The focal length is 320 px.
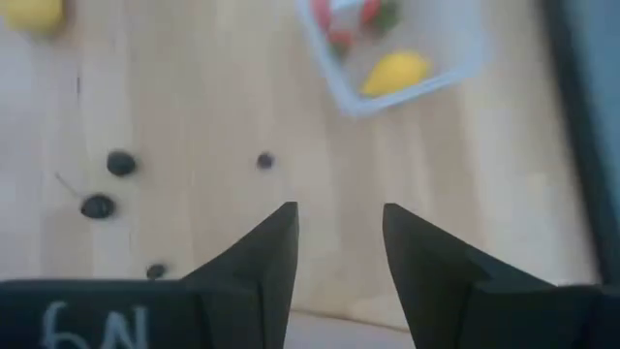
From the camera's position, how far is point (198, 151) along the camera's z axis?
12.32 inches

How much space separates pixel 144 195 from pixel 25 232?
0.380 ft

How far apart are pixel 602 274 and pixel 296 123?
1.095 ft

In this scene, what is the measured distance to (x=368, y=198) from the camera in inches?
12.32

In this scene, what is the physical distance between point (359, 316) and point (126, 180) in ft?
0.86

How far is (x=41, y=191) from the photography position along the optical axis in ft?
0.99

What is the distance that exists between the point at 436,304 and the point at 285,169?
25.0cm

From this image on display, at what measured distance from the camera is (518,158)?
32.2 centimetres

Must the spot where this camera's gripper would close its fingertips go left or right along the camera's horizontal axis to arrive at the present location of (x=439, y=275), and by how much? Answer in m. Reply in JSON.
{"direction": "right", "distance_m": 0.018}

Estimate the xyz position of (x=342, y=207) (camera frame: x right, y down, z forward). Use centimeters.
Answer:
(3.3, 3.4, 31.1)

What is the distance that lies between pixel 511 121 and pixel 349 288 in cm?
24.1

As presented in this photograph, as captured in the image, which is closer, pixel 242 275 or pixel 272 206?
pixel 242 275

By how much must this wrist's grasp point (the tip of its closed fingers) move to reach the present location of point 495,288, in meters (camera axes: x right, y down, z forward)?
(0.023, 0.002, -0.053)

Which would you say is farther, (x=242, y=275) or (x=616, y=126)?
(x=616, y=126)

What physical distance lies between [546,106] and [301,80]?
0.26 metres

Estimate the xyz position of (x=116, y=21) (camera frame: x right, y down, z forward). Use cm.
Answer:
(-20.3, -16.0, 32.7)

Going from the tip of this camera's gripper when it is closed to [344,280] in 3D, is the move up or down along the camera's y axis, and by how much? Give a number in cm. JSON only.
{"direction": "down", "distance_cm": 8.5}

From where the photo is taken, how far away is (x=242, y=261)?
0.07 m

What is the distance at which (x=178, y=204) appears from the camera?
306 millimetres

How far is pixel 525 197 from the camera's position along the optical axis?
31.7cm

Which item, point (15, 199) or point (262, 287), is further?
point (15, 199)

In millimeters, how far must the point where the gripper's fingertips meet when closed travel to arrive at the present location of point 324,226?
201

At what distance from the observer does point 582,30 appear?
328 millimetres

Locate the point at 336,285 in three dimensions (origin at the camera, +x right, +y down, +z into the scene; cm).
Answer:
(2.6, 10.8, 30.0)

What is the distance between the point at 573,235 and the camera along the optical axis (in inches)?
12.29
